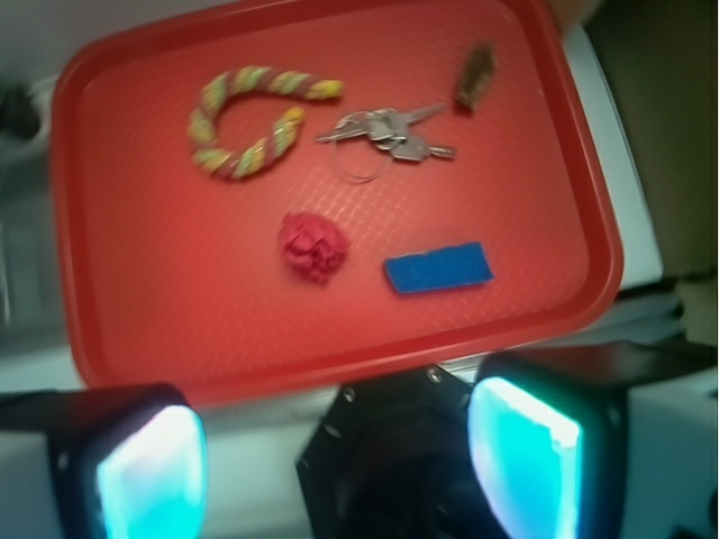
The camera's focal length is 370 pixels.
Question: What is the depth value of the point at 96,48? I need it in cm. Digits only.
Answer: 28.5

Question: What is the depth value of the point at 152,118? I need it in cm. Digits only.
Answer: 28.7

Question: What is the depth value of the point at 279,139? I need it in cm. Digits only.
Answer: 26.5

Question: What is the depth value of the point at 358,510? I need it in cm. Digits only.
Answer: 19.2

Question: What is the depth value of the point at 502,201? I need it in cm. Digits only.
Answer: 27.5

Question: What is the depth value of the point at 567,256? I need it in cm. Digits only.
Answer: 27.1

